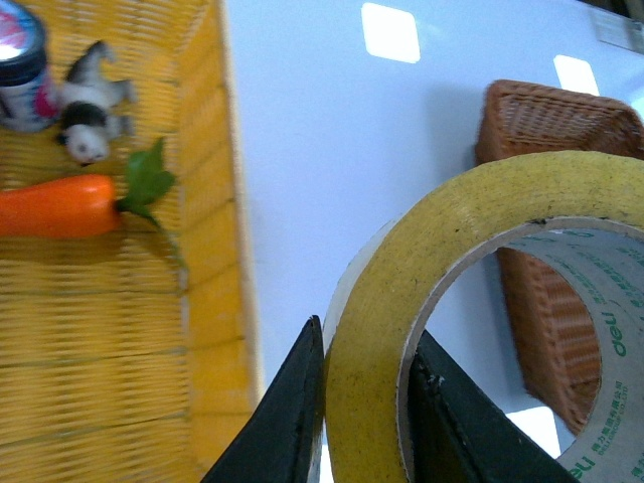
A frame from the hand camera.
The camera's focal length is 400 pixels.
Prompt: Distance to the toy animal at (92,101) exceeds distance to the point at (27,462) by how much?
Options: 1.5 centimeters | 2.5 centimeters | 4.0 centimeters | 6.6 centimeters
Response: 4.0 centimeters

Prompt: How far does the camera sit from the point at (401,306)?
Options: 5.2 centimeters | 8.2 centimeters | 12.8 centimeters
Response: 8.2 centimeters

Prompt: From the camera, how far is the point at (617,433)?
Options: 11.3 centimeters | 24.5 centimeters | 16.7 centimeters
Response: 11.3 centimeters

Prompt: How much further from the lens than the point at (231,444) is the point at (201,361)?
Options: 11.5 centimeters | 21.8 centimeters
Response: 21.8 centimeters

